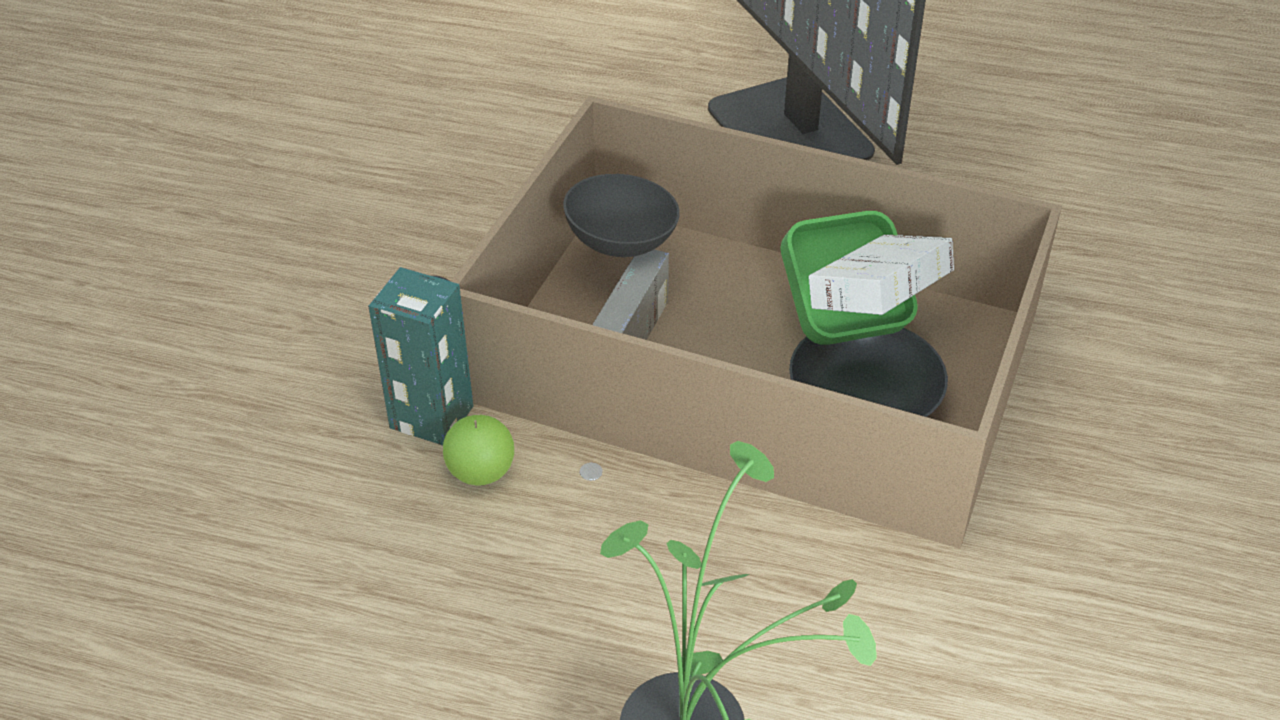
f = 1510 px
Range to the monitor at (838,62), in m? Answer in JSON.
Answer:
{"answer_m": 1.95}
Range to the bowl at (621,214), in m? Answer in JSON.
Answer:
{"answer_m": 1.87}
Range to the point at (1062,137), in m? Answer in JSON.
Answer:
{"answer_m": 2.14}
Range to the box at (422,354), in m? Answer in JSON.
Answer:
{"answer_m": 1.62}
Range to the point at (667,82), in m? Answer in JSON.
Answer:
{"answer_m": 2.24}
Range to the point at (762,229), in m? Answer in JSON.
Answer:
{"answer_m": 1.94}
Checking: how far is the point at (404,51) from my camera right now, in m? Answer in JSON.
Answer:
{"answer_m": 2.30}
